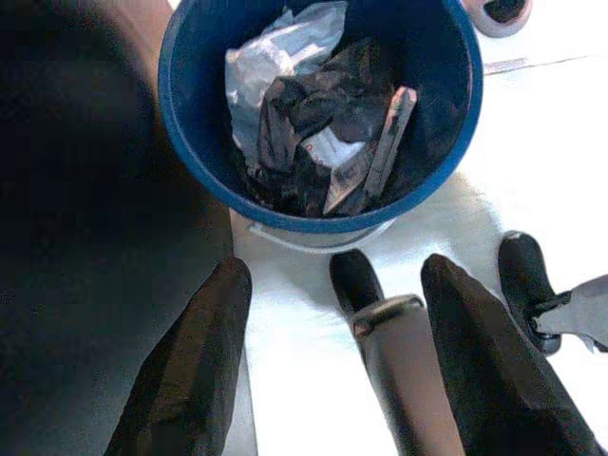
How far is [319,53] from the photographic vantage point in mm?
469

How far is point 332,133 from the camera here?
48.4 cm

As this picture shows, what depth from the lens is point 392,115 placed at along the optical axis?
50.2 centimetres

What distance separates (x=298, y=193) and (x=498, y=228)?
357mm

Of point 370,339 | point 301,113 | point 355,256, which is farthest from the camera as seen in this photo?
point 355,256

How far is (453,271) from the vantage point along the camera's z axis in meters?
0.092

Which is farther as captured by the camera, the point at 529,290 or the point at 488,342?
the point at 529,290

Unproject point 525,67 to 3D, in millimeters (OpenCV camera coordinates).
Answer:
(376, -272, 653)

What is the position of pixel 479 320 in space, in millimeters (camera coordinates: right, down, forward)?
(33, 18, 72)

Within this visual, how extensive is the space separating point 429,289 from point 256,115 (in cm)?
41.2

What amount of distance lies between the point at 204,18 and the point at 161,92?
0.107 m

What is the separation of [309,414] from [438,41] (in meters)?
0.554

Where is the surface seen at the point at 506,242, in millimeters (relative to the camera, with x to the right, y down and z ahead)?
(324, 26, 618)

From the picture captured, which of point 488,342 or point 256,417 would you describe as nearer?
point 488,342

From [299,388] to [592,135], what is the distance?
0.643 m

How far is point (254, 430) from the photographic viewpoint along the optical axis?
23.69 inches

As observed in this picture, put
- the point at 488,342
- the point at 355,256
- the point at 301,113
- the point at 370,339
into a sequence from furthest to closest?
the point at 355,256 → the point at 301,113 → the point at 370,339 → the point at 488,342

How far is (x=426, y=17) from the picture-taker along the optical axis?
427 mm

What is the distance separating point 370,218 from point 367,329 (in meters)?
0.105

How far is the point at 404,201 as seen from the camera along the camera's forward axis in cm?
35.5

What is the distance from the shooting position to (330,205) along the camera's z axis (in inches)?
19.60

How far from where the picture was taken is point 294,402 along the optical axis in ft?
1.983

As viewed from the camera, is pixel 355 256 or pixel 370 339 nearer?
pixel 370 339
